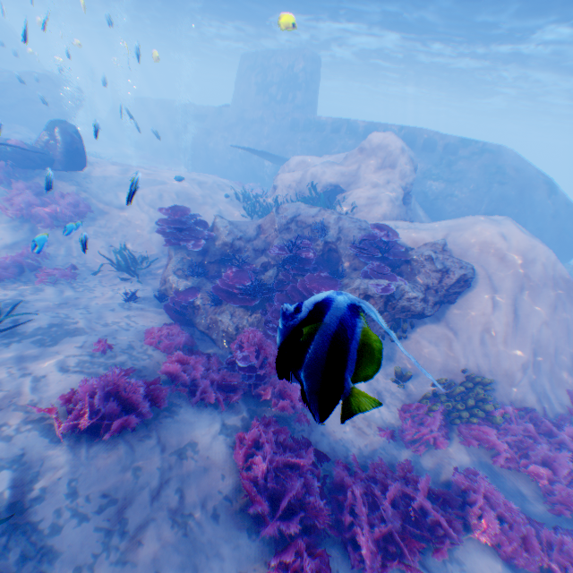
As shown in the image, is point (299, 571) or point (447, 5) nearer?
point (299, 571)

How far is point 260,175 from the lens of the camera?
80.5 feet

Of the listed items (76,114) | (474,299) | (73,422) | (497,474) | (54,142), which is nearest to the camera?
(73,422)

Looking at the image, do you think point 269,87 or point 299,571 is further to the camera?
point 269,87

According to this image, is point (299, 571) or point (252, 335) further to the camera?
point (252, 335)

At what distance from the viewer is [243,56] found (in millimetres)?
27641

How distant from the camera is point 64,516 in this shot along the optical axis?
3523 millimetres

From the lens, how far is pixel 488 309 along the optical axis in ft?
25.8

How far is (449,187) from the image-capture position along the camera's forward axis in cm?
1714

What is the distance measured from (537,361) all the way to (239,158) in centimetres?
2475

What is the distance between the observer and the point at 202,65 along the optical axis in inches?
2194

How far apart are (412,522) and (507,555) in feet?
5.39

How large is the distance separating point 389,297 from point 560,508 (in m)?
5.17

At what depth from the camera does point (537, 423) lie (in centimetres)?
704

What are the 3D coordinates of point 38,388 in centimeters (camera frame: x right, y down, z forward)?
(-426, 174, 491)

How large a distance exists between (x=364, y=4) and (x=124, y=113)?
3047 centimetres

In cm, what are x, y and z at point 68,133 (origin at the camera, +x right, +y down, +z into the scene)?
(-844, -591, 1109)

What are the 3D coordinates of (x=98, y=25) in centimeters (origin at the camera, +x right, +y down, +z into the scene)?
(-2447, -3405, 3738)

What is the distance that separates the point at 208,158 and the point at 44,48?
315 ft

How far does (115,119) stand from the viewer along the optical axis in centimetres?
3644

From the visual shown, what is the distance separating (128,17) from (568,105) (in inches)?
1979

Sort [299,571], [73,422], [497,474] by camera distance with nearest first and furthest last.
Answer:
[299,571], [73,422], [497,474]

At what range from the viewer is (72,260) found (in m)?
10.4
